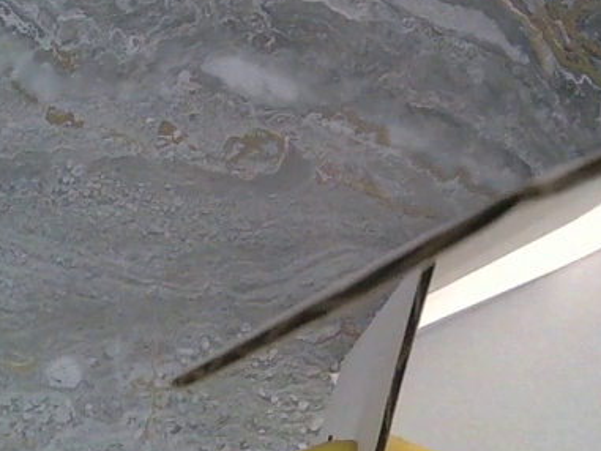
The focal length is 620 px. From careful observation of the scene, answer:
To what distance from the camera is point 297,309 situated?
208 millimetres

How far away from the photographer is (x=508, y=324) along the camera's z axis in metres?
0.212

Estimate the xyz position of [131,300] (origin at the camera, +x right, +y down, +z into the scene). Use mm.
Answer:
(-55, 24, 205)

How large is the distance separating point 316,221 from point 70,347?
0.089 meters

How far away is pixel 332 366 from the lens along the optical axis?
20.8 centimetres

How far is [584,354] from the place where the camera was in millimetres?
212

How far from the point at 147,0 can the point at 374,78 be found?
8.2 centimetres

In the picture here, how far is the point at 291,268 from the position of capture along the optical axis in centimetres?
21.0

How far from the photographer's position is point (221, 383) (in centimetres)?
20.4

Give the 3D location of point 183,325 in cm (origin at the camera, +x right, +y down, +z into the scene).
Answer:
(-3.8, 3.3, 20.5)

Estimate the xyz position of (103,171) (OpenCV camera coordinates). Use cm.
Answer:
(-6.4, -1.8, 20.9)

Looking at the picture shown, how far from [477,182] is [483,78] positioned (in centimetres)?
3.9

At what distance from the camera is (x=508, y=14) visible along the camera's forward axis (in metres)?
0.227

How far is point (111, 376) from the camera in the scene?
0.202 m

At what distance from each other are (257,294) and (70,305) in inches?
2.35

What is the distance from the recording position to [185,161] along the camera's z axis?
0.694 ft

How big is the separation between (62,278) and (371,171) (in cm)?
10.8

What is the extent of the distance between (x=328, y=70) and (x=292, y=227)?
0.057 m
